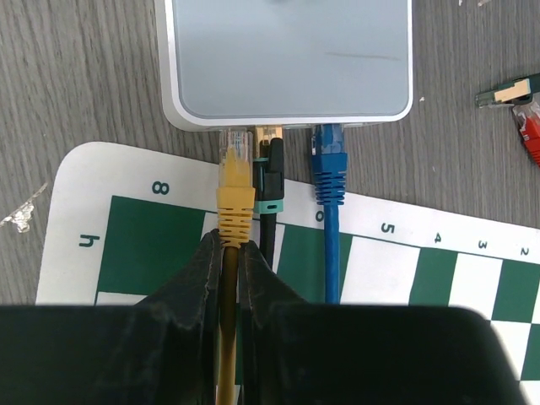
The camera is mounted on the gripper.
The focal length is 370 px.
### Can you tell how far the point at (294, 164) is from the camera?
~0.165 m.

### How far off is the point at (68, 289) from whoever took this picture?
~0.129 m.

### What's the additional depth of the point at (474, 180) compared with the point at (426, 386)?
~0.182 m.

